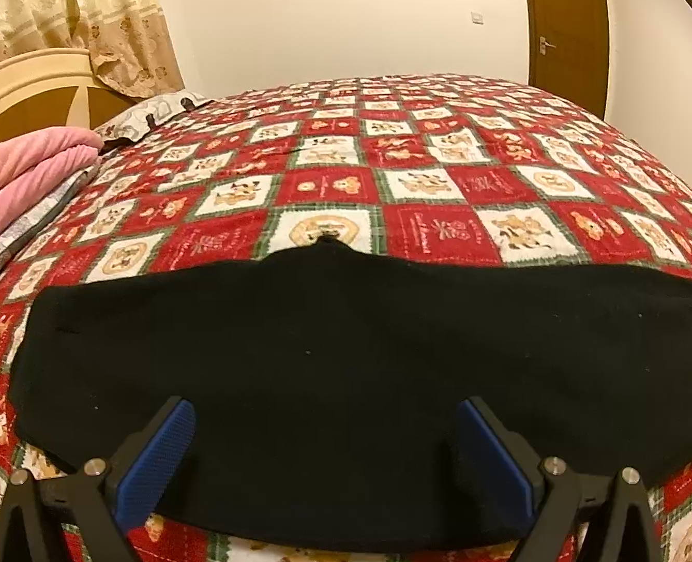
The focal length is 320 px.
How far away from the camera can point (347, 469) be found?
11.3cm

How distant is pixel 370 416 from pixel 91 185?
29.51 inches

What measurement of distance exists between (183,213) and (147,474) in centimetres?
29.4

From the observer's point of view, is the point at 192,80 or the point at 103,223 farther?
the point at 192,80

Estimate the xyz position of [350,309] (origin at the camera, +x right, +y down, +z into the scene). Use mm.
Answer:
(2, 15, 165)

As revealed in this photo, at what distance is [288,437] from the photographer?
122mm

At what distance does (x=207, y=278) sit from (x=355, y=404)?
0.117 meters

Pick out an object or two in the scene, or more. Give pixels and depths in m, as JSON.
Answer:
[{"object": "bed", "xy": [436, 188], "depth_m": 0.303}]

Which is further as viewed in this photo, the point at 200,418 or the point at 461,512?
the point at 200,418

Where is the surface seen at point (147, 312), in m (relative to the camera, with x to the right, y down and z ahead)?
(-0.127, 0.018, 0.174)

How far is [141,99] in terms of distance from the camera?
110.1cm

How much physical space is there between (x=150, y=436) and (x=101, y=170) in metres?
0.826

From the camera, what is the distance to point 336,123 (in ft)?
1.677

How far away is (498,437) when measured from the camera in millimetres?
78

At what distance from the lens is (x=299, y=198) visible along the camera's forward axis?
0.953 ft

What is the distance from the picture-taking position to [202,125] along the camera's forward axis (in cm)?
71.3

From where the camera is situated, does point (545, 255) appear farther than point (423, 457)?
Yes

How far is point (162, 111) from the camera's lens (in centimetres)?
89.7
